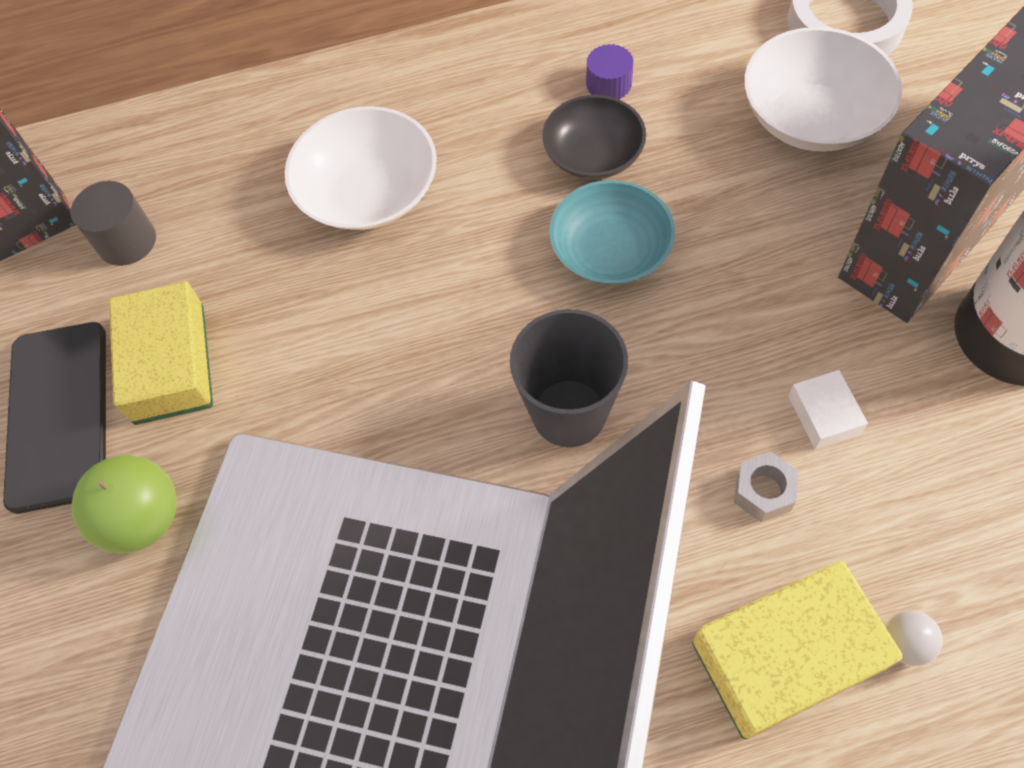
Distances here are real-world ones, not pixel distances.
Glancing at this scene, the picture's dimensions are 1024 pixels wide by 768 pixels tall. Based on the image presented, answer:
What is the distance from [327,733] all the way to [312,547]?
12.2cm

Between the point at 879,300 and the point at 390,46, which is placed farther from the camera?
the point at 390,46

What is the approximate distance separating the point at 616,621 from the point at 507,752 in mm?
149

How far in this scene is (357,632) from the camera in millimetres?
637

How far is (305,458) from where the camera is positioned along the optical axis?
0.69 m

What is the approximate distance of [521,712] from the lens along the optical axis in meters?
0.56

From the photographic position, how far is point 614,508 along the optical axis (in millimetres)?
525

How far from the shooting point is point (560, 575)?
0.58 m

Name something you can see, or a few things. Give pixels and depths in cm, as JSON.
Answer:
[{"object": "ball", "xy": [915, 637], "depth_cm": 59.5}, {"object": "nut", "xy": [774, 472], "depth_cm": 67.0}]

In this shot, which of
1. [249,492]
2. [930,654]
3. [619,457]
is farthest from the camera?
[249,492]

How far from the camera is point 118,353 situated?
714mm

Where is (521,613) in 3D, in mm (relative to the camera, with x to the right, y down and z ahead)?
(6, 150, 636)

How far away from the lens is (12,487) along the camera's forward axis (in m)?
0.70

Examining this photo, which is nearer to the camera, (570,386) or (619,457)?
(619,457)

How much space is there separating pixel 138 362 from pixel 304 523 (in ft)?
0.57

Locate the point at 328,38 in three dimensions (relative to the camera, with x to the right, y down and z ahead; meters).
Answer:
(-0.226, -0.426, 1.200)

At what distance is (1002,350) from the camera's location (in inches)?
26.70

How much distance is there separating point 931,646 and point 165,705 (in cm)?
48.1
